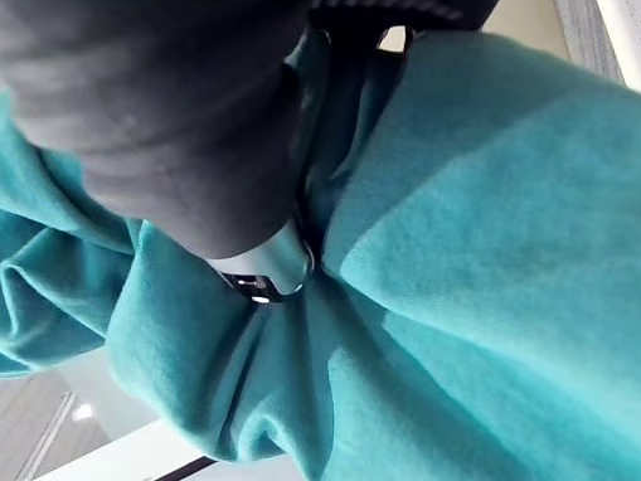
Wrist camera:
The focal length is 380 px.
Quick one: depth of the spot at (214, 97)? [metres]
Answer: 0.056 m from the camera.
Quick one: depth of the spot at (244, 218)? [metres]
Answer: 0.075 m from the camera.
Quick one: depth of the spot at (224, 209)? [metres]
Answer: 0.071 m from the camera.
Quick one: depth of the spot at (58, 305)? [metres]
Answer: 0.093 m from the camera.
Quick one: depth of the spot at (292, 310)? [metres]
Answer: 0.097 m from the camera.
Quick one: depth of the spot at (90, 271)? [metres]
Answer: 0.096 m from the camera.
